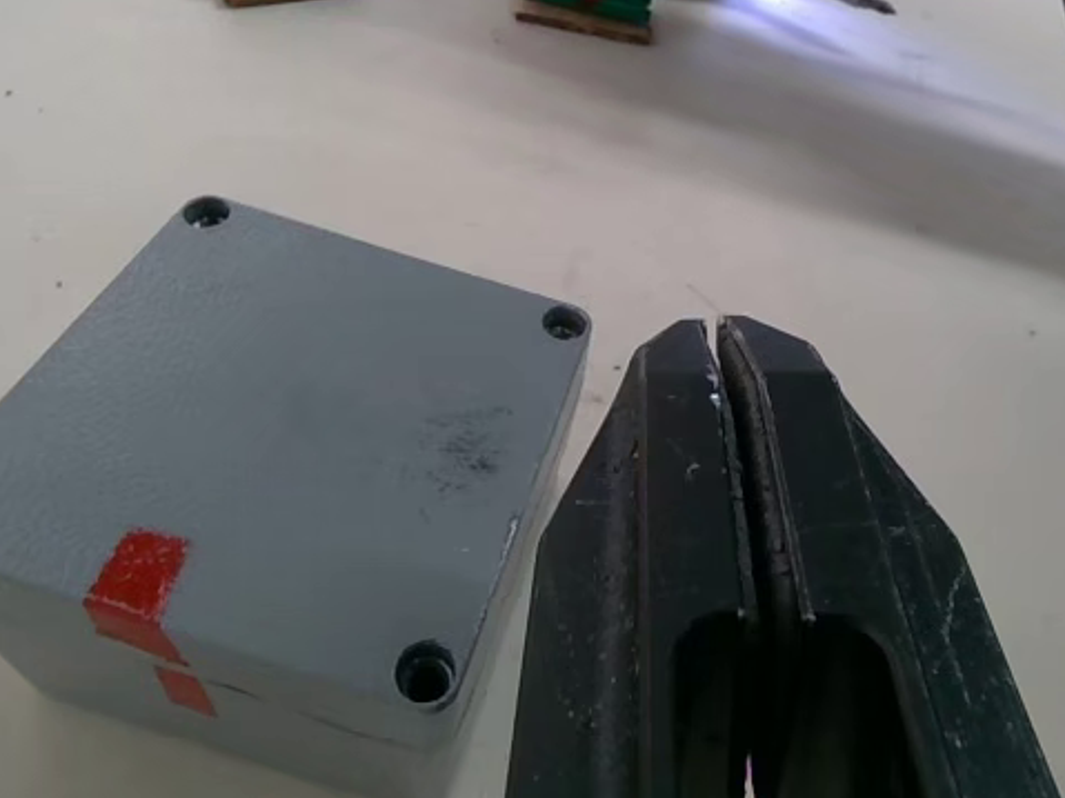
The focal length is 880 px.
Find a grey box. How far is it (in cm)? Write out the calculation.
Location: (236, 523)
Endpoints: (1, 403), (514, 565)
Span in pixels = √((514 - 1)² + (565 - 403)²) = 538 px
True span ≈ 7.6 cm
Depth = focal length · true span / span in pixels = 880 · 7.6 / 538 = 12.4 cm
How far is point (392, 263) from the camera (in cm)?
15.4
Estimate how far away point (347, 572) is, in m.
0.12
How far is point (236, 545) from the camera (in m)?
0.12
